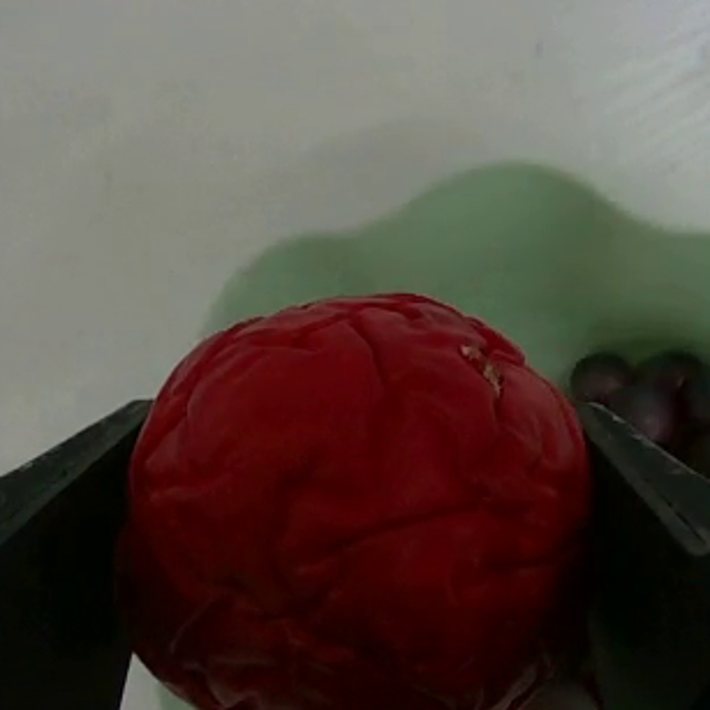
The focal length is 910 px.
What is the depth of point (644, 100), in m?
0.291
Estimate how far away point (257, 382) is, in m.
0.108
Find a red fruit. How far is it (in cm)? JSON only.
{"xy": [350, 553], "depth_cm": 9.8}
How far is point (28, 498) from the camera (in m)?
0.102
